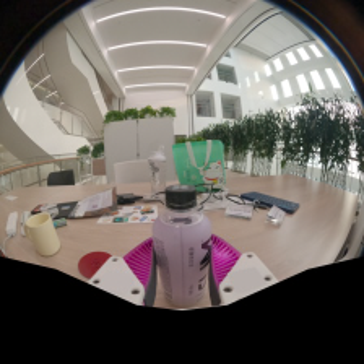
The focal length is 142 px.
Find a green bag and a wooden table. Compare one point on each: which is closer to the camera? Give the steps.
Green bag: at (202, 158), depth ~ 68.6 cm
Wooden table: at (285, 236), depth ~ 27.5 cm
Depths: 27.5 < 68.6
Closer to the camera: wooden table
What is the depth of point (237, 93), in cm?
531.2
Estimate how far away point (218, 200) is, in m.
0.58
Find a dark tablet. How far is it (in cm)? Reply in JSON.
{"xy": [269, 204], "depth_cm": 48.8}
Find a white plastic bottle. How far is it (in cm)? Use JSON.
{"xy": [182, 247], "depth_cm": 9.9}
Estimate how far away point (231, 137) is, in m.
4.06
